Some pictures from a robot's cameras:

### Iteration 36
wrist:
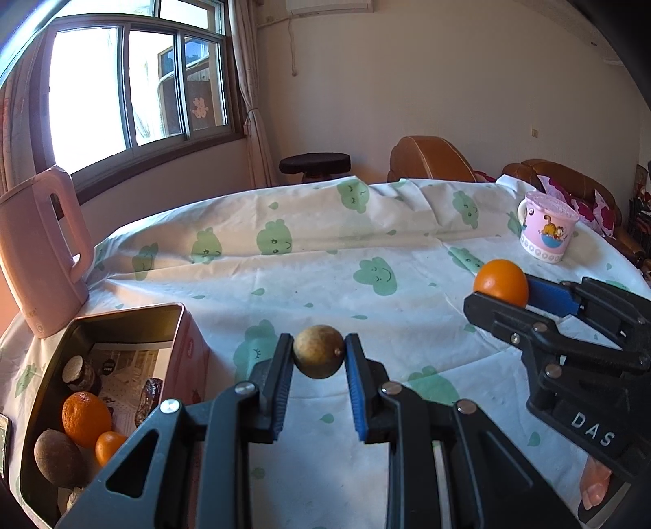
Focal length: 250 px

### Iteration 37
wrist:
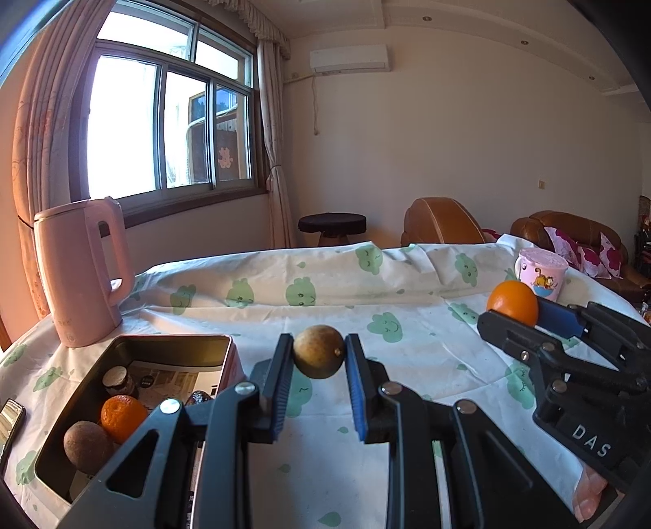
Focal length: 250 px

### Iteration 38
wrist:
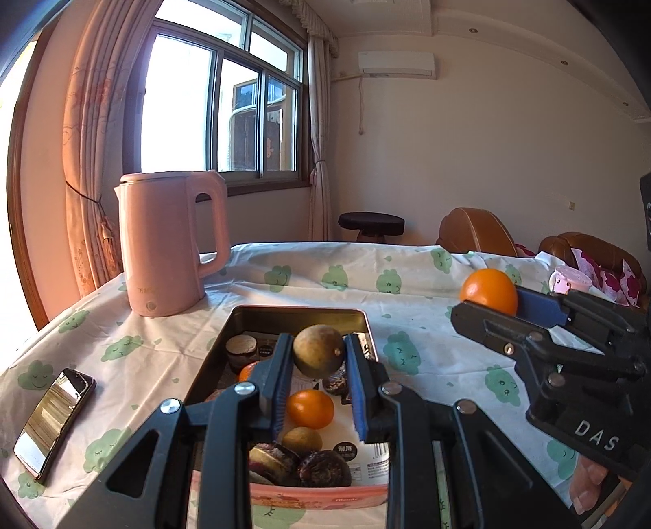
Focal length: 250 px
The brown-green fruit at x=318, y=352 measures 22 mm across.

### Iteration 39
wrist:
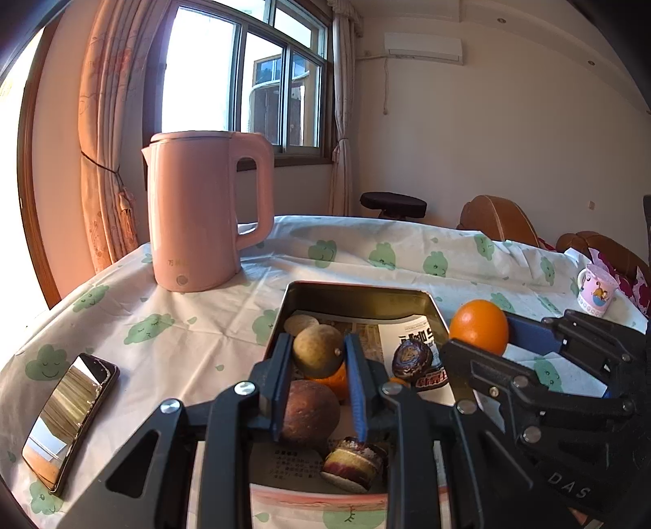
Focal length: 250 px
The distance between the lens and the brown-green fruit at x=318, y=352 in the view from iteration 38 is 102 mm.
